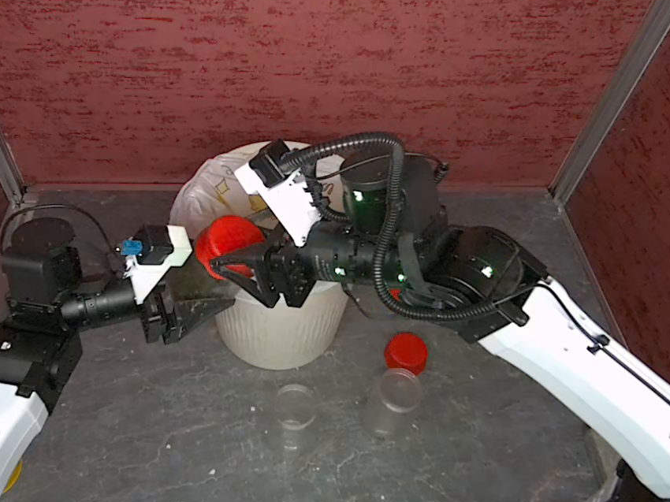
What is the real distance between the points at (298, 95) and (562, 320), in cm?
75.1
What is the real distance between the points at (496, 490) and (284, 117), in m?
0.74
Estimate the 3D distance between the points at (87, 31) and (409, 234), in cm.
76.8
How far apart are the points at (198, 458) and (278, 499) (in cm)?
13.6
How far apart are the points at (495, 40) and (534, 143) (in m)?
0.28
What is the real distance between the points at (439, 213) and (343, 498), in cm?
55.0
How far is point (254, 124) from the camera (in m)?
1.14
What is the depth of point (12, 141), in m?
1.18
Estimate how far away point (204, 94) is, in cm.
108.3
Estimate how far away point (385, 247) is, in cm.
45.5
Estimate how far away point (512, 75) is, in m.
1.05
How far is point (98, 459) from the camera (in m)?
0.87
